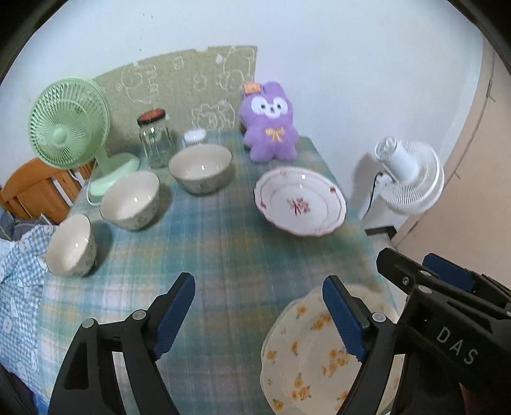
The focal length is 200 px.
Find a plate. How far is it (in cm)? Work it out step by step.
Pixel: (297, 199)
Endpoints: (256, 182), (344, 220)
Size in pixels = sqrt((344 - 256)**2 + (220 - 182)**2) = 96 px
Actual size ~ 17.4 cm
Depth = focal length * actual size / size in pixels = 200 * 17.4 / 96 = 36.2 cm
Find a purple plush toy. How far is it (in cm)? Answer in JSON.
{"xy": [265, 111], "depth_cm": 40.8}
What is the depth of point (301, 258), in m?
0.308
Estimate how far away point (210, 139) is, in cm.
52.0
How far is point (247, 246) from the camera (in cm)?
31.8
